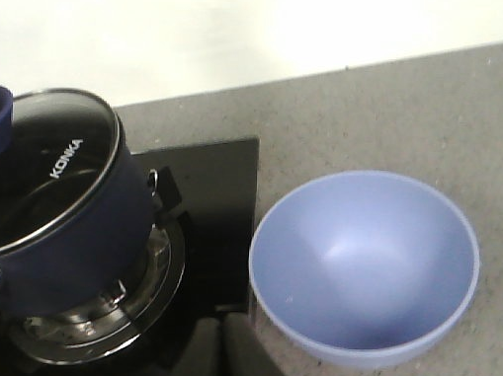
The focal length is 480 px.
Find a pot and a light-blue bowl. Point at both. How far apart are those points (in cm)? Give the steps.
Pot: at (12, 154), depth: about 34.3 cm
Light-blue bowl: at (364, 258), depth: about 39.6 cm
Gap across the image: about 27.5 cm
Depth gap = 39.6 - 34.3 = 5.3 cm
Total distance = sqrt(gap across the image^2 + depth gap^2) = sqrt(27.5^2 + 5.3^2) = 28.0 cm
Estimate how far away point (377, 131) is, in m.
0.50
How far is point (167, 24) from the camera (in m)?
0.55
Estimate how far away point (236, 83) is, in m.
0.60
